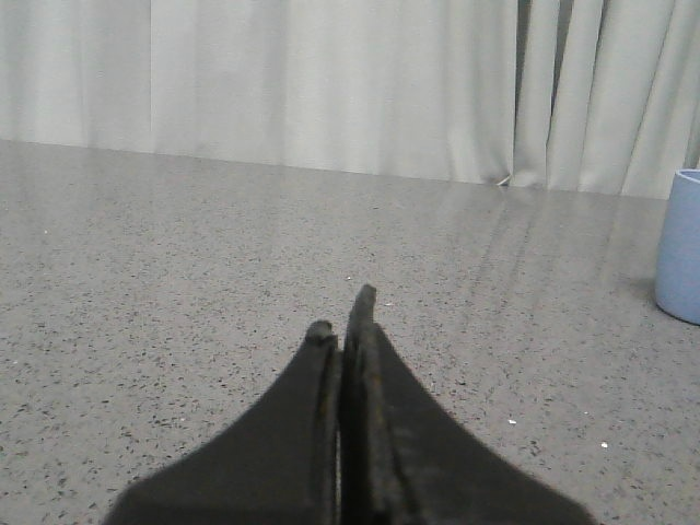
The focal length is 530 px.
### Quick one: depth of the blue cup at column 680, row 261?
Roughly 39.7cm

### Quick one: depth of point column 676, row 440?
Roughly 27.0cm

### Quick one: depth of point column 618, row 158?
Roughly 80.9cm

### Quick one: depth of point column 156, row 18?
Roughly 70.0cm

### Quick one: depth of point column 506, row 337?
Roughly 35.5cm

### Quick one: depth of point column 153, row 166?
Roughly 69.8cm

